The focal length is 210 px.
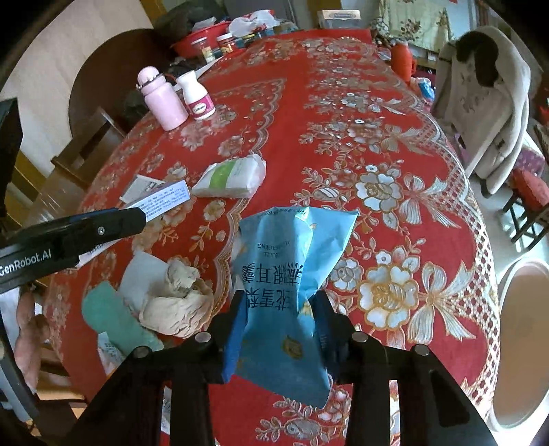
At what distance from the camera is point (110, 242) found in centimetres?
11.3

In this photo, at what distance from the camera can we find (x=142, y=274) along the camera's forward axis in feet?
0.565

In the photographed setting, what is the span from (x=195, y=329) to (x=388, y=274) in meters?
0.161

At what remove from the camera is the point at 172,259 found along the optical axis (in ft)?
0.684

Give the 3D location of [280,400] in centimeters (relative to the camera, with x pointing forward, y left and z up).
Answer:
(12.5, -0.3, -11.6)

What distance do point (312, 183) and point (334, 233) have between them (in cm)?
11.0

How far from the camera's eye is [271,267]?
0.111 meters

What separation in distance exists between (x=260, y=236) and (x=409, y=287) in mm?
121

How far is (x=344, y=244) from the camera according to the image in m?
0.112

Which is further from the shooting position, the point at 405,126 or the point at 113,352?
the point at 405,126

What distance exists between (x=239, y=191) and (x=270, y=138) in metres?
0.108

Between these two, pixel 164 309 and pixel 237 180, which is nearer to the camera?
pixel 164 309

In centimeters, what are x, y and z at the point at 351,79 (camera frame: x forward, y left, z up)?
(32.9, -15.9, 35.0)

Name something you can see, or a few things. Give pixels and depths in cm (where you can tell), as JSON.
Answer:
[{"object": "beige coat", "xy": [487, 103]}, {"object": "white bin", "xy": [525, 343]}, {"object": "teal scrap", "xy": [113, 315], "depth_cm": 13.9}, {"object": "crumpled blue snack bag", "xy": [291, 260], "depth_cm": 10.5}]

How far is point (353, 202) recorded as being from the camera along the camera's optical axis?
0.187 metres

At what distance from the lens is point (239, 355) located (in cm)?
10.0

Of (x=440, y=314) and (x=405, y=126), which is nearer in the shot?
(x=440, y=314)

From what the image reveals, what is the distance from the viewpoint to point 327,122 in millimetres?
257
